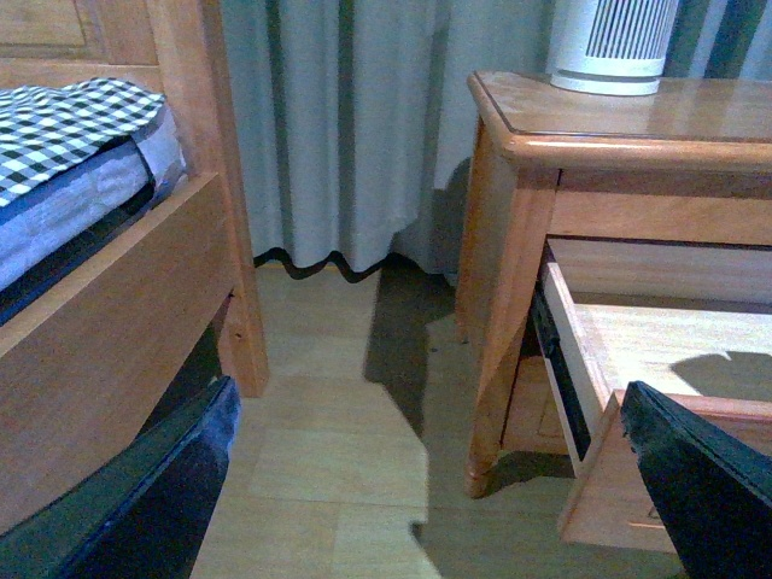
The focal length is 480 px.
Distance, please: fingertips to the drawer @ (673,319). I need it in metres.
Approx. 0.419 m.
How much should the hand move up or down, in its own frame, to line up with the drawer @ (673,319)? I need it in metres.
0.166 m down.
